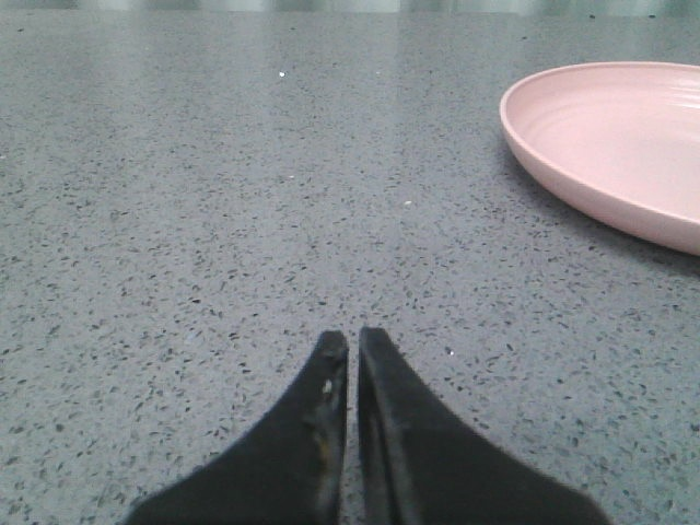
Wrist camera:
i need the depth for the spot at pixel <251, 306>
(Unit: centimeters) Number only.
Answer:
19.7
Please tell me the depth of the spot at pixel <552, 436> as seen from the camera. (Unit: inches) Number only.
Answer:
6.0
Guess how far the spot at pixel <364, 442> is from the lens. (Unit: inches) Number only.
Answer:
3.9
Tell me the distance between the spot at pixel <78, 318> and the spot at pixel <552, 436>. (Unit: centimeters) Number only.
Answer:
16.0
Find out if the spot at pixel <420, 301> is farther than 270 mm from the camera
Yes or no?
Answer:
no
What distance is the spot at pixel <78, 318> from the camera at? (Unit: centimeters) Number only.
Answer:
19.1
